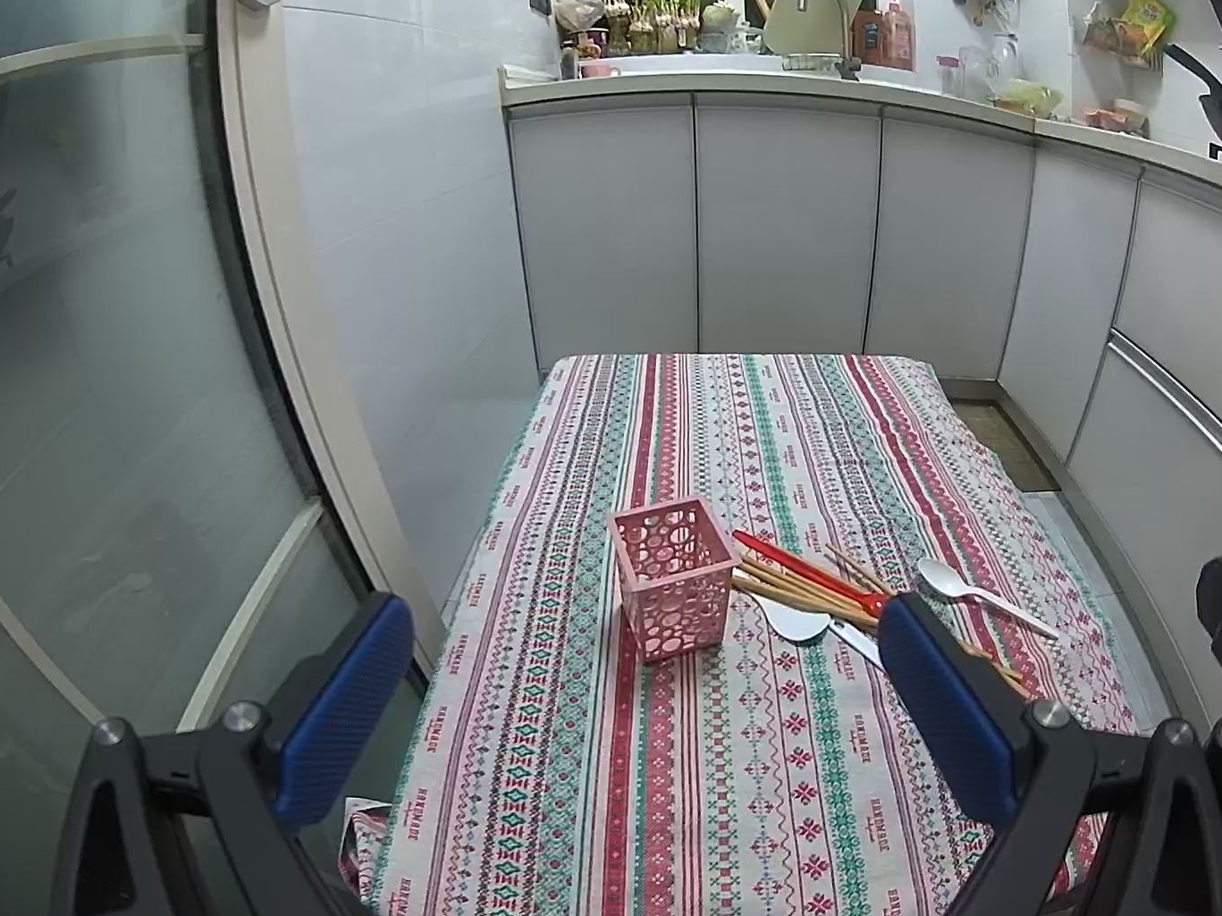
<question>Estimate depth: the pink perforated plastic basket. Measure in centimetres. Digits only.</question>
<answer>42.4</answer>
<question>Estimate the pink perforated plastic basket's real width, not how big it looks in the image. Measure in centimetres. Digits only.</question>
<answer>7.9</answer>
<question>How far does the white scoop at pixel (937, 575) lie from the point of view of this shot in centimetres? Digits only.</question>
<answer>46.6</answer>
